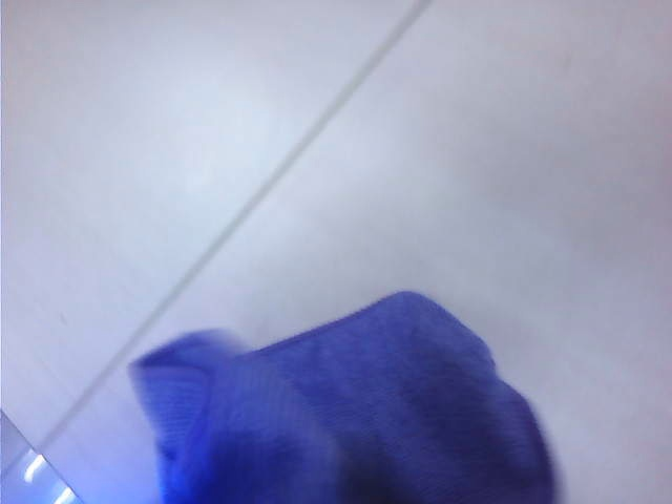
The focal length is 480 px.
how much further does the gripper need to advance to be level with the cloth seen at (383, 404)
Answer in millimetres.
98
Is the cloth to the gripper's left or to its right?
right
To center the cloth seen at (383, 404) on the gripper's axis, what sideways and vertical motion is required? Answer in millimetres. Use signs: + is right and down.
[27, 105]
